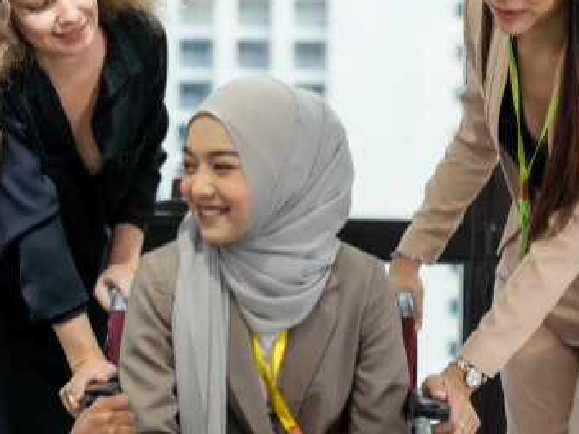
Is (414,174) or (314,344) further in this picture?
(414,174)

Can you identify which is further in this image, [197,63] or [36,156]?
[197,63]

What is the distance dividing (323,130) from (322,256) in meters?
0.25

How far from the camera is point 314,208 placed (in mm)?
2063

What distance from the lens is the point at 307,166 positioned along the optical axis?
6.69 ft

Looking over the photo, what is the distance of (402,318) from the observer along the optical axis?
219 centimetres

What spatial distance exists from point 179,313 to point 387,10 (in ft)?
4.06

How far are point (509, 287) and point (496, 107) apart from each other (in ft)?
1.24

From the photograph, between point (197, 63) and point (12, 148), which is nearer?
point (12, 148)

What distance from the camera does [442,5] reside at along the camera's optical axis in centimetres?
288

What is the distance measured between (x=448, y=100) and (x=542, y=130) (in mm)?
798

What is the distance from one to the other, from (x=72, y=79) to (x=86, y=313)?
20.2 inches

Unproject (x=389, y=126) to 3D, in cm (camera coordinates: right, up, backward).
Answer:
(27, 25, -290)

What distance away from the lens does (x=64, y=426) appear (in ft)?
7.92

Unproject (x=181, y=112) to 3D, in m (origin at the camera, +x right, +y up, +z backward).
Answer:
(-0.30, 0.29, -2.91)

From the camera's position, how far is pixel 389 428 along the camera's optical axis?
2033mm

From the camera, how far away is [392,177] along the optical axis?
2910mm

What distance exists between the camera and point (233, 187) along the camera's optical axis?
1.97 m

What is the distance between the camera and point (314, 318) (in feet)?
6.79

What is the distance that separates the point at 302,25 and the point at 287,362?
1.16 m

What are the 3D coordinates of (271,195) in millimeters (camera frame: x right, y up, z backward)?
(-35, 41, -2008)
